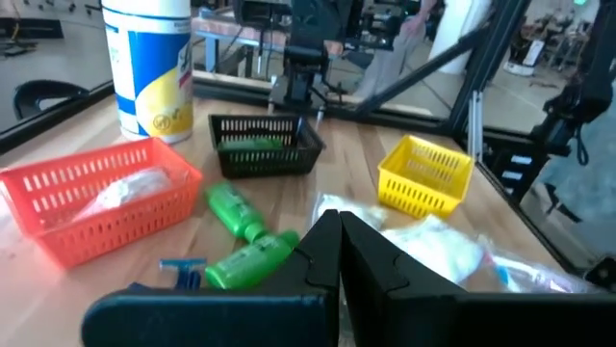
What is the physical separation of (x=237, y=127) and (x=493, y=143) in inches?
23.11

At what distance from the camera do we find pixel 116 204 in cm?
27.6

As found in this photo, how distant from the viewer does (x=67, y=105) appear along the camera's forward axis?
1.678 feet

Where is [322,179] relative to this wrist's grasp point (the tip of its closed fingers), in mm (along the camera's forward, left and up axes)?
(369, -9, 14)

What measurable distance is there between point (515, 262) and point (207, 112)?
0.56 m

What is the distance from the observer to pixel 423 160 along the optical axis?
53.0 centimetres

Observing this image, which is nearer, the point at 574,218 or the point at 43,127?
the point at 43,127

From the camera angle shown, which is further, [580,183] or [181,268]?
[580,183]

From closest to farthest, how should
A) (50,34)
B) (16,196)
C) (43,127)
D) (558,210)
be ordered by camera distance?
1. (16,196)
2. (43,127)
3. (558,210)
4. (50,34)

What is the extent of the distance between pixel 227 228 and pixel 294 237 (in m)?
0.08

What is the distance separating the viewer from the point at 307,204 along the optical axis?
419 millimetres

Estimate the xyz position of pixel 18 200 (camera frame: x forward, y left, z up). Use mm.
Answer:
(290, 274, -22)

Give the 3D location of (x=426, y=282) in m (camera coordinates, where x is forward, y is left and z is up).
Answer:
(0.061, -0.023, -0.021)

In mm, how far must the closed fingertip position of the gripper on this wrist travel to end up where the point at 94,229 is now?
255

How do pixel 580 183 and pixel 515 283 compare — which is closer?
pixel 515 283

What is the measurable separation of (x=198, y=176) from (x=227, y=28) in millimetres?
1572

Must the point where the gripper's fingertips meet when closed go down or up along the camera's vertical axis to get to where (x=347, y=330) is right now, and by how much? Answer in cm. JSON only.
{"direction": "down", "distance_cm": 11.4}

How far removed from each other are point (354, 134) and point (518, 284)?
410 millimetres

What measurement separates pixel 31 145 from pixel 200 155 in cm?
22.6

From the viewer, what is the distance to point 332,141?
1.992 feet

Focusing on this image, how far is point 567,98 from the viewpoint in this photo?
686 mm

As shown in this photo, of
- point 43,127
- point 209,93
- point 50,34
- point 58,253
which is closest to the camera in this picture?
point 58,253

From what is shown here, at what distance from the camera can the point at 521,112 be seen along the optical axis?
3626mm

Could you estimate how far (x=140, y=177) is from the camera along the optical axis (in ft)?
1.00

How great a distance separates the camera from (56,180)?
0.32m

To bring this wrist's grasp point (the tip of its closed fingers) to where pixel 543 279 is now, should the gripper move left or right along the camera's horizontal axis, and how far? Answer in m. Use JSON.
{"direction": "right", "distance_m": 0.225}

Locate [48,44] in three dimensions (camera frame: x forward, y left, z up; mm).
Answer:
(3657, 3104, 1557)
